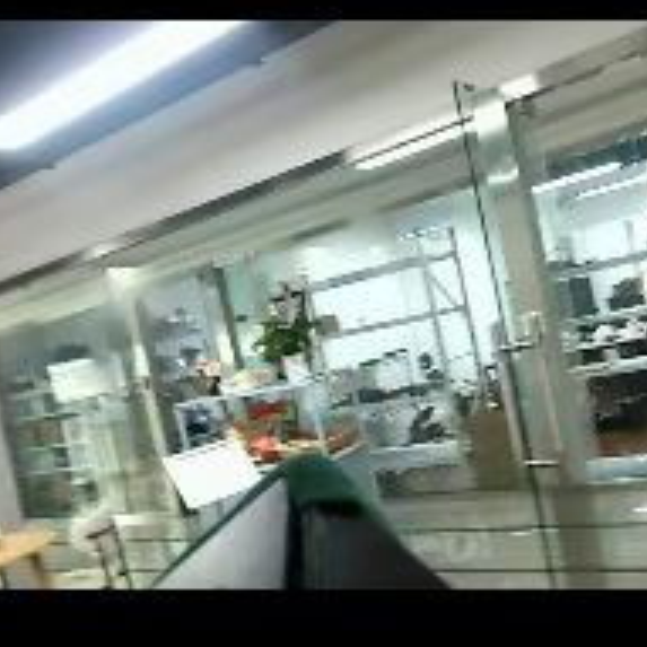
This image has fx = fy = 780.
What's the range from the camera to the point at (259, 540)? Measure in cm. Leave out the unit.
15.0
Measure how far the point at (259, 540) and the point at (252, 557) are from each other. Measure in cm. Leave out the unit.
0.8
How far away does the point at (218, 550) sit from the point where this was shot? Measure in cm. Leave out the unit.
14.5
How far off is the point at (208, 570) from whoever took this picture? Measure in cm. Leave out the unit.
13.5
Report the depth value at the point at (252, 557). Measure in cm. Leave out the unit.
14.2
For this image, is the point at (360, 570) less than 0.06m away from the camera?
nope
